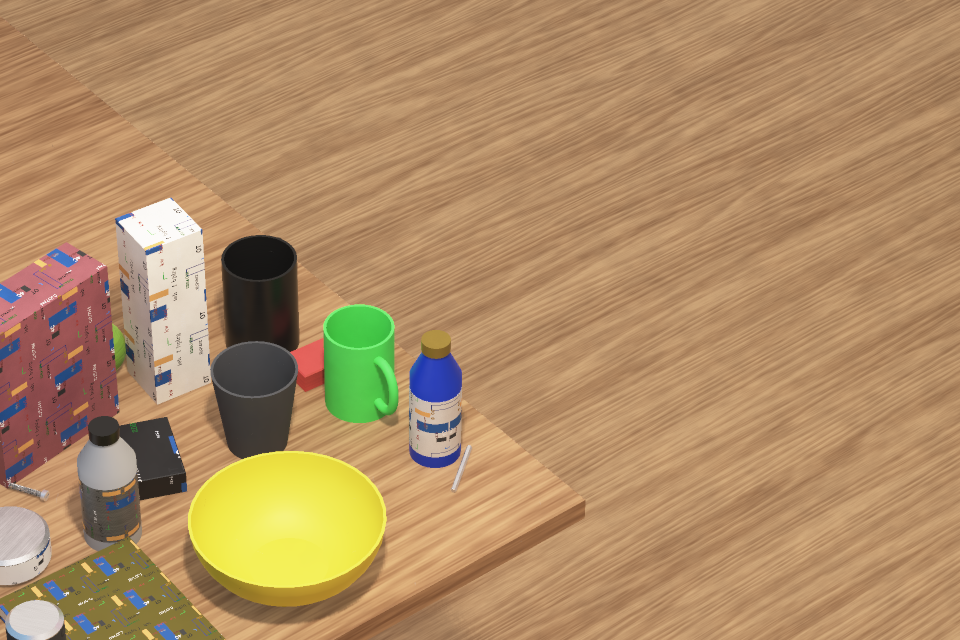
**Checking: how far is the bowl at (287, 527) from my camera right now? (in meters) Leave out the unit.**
2.85

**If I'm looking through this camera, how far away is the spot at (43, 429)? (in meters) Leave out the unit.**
2.90

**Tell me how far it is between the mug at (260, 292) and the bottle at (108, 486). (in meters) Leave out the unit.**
0.32

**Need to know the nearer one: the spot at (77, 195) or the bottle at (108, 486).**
bottle at (108, 486)

